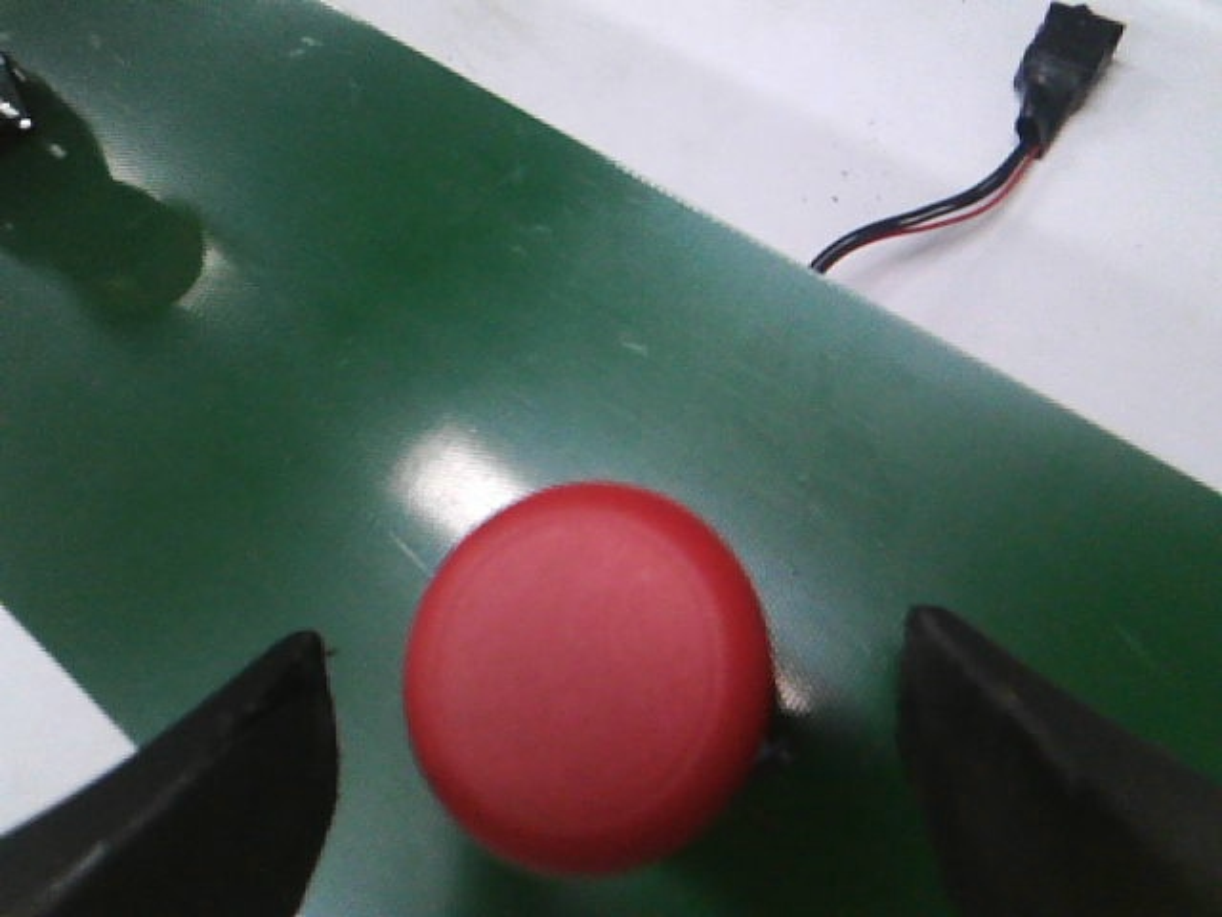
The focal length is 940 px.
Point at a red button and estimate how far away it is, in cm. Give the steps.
Position in the image: (587, 679)
Opposite edges: (588, 484), (588, 872)
Size in pixels = 872 − 484 = 388 px
True size ≈ 3.8 cm
Distance from the camera = focal length × true size / size in pixels = 940 × 3.8 / 388 = 9.2 cm
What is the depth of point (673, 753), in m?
0.09
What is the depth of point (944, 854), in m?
0.10
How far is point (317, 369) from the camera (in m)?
0.20
